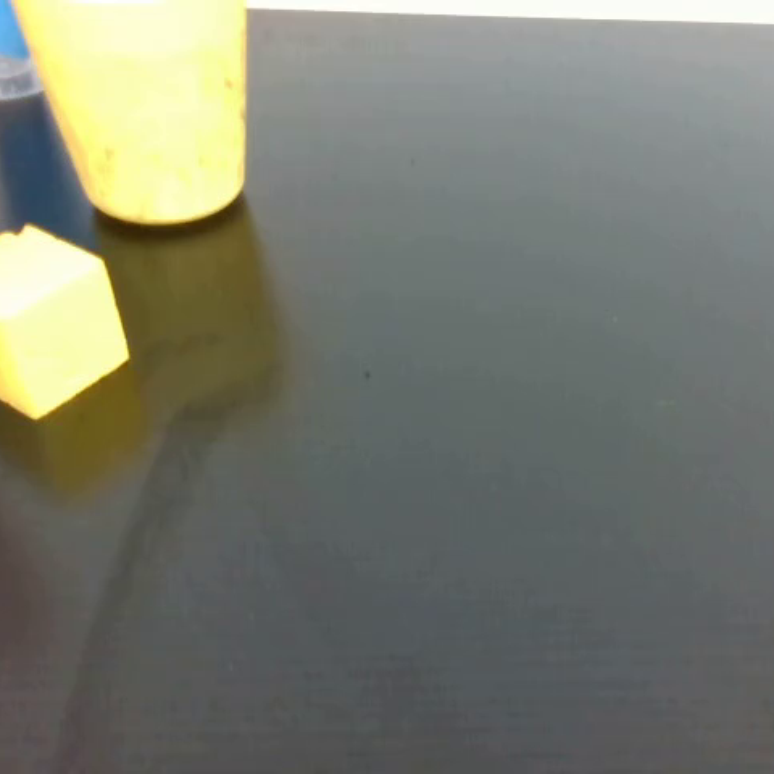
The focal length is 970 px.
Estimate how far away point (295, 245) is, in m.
0.364
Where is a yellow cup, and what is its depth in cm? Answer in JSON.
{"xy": [145, 104], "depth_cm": 34.3}
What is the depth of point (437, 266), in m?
0.358
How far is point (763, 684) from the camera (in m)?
0.234
